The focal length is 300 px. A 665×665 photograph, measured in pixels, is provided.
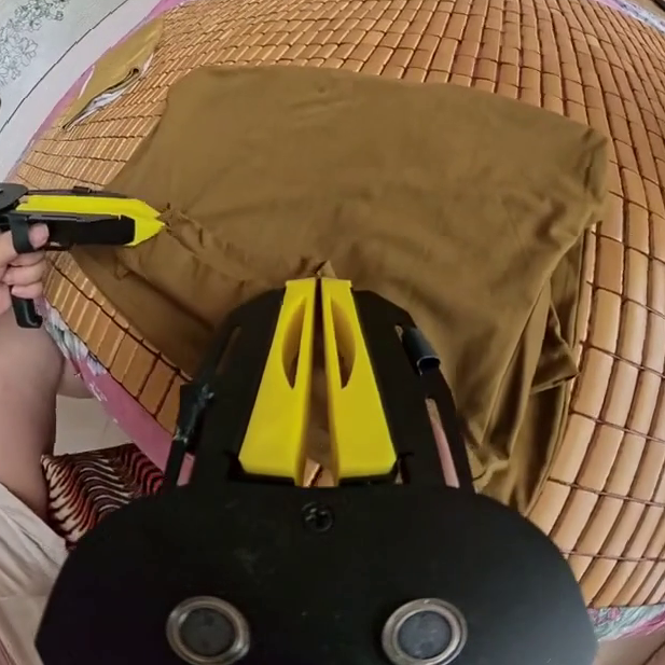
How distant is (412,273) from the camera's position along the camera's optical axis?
0.542 feet

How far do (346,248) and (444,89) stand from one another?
0.547 feet

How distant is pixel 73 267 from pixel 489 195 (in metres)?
0.398

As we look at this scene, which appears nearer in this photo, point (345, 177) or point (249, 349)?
point (249, 349)

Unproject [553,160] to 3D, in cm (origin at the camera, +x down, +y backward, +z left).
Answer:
(-11.3, -15.7, -15.9)

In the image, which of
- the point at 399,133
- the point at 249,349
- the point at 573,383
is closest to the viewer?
the point at 249,349

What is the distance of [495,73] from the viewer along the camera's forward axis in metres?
0.192

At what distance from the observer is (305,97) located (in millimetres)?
226

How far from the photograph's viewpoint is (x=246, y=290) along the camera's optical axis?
0.619 feet

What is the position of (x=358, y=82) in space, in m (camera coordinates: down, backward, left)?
(-0.222, -0.212, -0.026)

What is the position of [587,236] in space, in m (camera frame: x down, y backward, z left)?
(-0.055, -0.151, -0.170)

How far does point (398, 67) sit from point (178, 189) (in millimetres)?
245

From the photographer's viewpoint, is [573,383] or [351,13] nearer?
[573,383]

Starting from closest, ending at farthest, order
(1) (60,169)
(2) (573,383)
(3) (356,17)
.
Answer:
(2) (573,383) < (3) (356,17) < (1) (60,169)

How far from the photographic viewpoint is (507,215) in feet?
0.521

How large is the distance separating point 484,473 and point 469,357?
0.061m

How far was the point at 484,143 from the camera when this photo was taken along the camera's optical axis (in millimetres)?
172

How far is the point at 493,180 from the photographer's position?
16.5 centimetres

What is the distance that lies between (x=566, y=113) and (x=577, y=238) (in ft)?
0.461

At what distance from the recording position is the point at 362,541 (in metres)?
0.047

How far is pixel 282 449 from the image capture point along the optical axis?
0.065 m

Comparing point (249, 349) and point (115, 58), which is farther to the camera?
point (115, 58)

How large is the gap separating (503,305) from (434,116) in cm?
15.4
